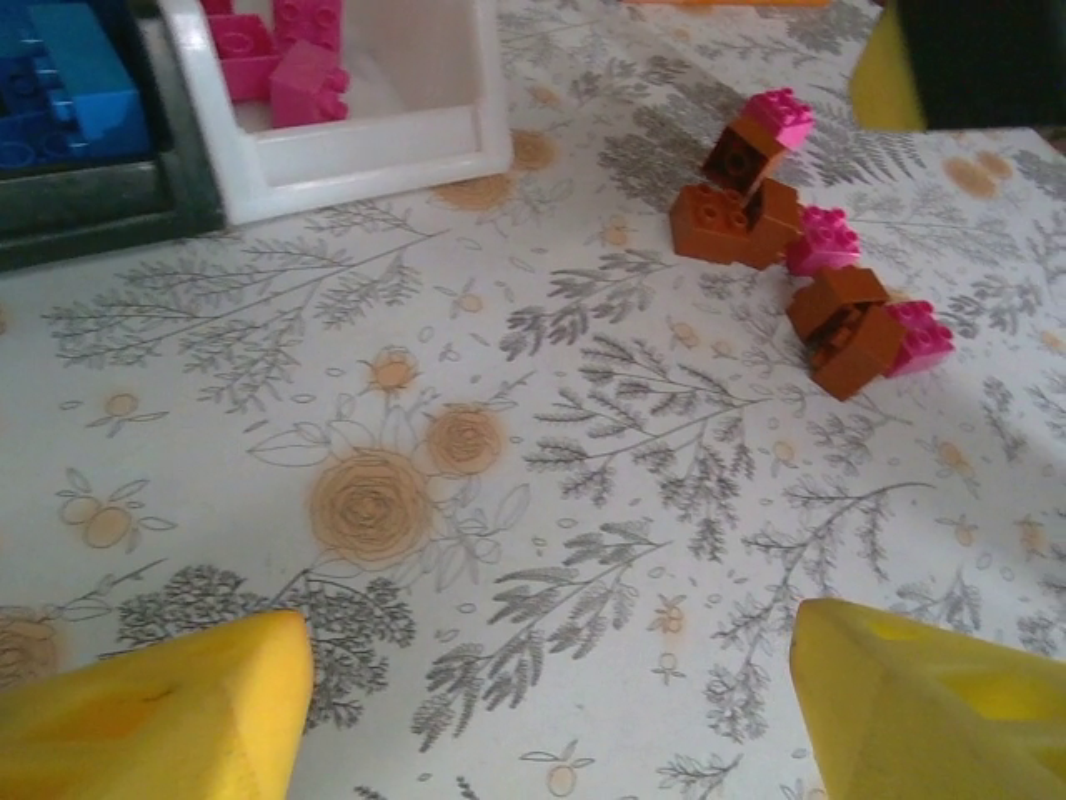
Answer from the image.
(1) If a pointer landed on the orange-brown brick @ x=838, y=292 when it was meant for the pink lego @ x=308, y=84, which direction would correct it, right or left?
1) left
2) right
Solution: 1
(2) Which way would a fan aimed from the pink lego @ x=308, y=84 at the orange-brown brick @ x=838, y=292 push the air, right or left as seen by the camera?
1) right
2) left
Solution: 1
